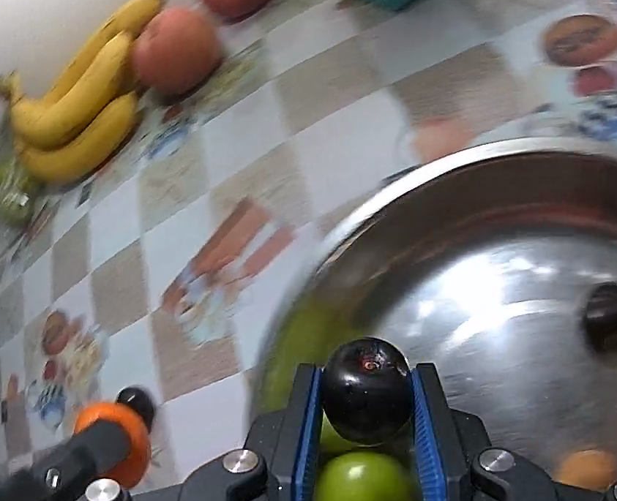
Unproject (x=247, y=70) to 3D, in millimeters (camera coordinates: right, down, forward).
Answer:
(-49, -137, 322)

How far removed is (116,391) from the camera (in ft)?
0.929

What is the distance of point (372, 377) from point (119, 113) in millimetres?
343

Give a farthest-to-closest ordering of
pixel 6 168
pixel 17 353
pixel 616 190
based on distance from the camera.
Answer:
pixel 6 168 → pixel 17 353 → pixel 616 190

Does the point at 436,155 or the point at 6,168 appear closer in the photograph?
the point at 436,155

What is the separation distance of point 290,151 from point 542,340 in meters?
0.176

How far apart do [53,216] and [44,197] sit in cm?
5.8

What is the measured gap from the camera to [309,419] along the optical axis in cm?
9.6

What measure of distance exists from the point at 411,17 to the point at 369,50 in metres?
0.038

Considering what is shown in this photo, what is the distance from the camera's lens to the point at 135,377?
0.908 ft

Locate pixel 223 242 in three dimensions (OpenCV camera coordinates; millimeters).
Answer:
(-52, -5, 271)

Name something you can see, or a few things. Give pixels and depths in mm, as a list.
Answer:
- small tan fruit (586, 469): 122 mm
- dark plum (608, 319): 136 mm
- steel bowl (547, 168): 161 mm

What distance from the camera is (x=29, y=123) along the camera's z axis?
1.196ft

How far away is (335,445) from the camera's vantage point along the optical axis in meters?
0.168

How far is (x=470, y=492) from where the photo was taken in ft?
0.228

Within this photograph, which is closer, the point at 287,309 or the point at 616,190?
the point at 616,190

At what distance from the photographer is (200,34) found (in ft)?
1.034

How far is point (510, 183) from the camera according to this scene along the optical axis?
17.3 cm
